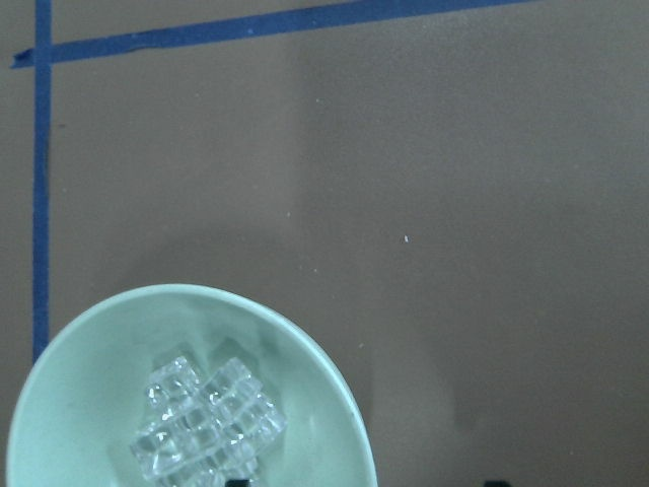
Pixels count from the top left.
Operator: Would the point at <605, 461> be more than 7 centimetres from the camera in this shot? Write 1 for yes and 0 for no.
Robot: 1
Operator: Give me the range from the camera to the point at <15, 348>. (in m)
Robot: roughly 0.239 metres
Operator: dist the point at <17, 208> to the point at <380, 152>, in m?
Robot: roughly 0.188 metres
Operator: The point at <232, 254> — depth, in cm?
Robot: roughly 21.6 centimetres
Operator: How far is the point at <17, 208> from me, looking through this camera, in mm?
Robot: roughly 242 millimetres
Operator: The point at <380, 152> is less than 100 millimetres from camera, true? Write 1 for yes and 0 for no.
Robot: 0
